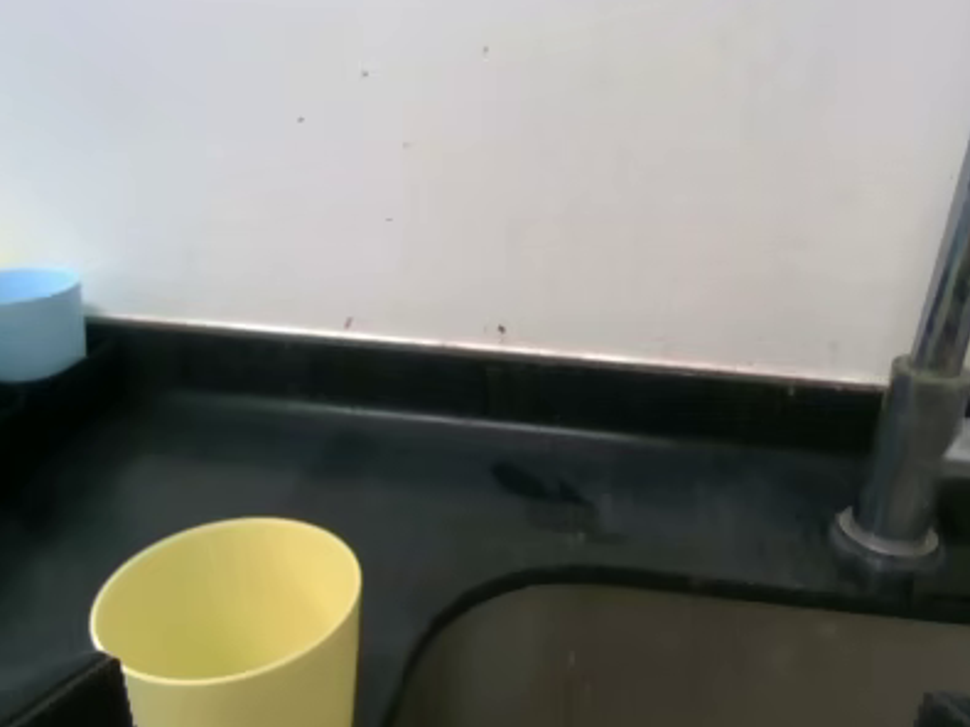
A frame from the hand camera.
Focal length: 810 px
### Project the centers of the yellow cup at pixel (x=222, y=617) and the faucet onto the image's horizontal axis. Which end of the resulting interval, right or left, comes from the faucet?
right

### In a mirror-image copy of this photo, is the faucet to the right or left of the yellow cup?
left

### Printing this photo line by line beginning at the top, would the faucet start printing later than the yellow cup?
no

